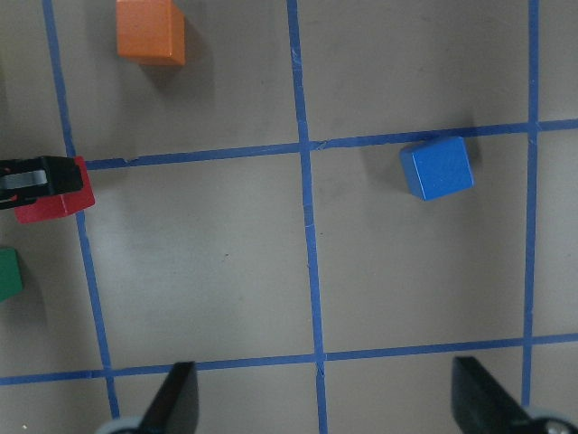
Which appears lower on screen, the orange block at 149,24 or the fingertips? The fingertips.
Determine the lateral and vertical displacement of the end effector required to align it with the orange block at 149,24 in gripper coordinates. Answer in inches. Left 5.4 in; up 8.1 in.
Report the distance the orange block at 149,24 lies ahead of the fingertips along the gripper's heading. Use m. Approximately 0.228 m.
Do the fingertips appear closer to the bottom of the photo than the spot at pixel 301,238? Yes.
